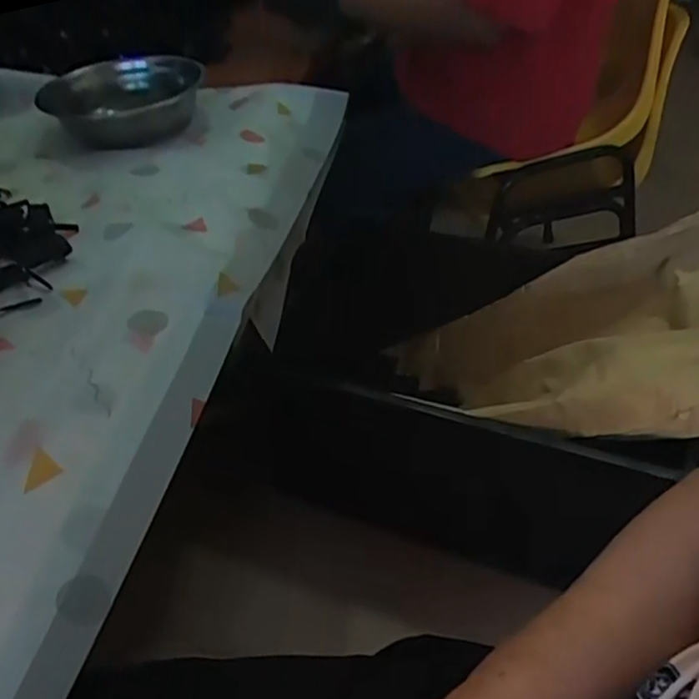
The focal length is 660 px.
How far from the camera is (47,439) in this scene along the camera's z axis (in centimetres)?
43.8

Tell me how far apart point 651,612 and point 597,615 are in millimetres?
24

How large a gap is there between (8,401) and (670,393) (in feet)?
2.139

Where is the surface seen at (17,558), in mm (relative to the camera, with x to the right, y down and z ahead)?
(-191, 120, 379)

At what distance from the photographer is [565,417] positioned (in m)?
0.762

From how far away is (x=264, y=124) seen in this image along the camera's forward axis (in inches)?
33.01

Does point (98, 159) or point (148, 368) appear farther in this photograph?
point (98, 159)

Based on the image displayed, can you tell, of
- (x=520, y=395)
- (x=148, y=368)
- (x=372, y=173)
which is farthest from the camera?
(x=372, y=173)

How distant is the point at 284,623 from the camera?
0.936 metres

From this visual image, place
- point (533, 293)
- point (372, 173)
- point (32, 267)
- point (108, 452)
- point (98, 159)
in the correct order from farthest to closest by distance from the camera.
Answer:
1. point (372, 173)
2. point (533, 293)
3. point (98, 159)
4. point (32, 267)
5. point (108, 452)

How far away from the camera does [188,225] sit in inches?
25.26

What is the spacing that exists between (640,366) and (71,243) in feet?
2.038

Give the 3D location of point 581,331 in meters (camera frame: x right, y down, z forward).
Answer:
(0.363, -0.028, 1.028)

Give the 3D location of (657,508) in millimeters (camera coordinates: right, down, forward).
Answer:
(159, 82, 339)

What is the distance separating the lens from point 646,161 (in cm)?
111.1

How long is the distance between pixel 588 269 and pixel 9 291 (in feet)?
2.491

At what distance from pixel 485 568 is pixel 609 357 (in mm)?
373

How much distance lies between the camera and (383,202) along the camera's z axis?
122.5cm

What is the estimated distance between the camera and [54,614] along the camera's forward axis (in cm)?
35.7

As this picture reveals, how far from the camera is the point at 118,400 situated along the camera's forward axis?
469 mm

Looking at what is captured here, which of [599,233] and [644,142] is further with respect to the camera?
[599,233]

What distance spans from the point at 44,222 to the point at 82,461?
1.046 feet

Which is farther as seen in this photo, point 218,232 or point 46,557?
point 218,232
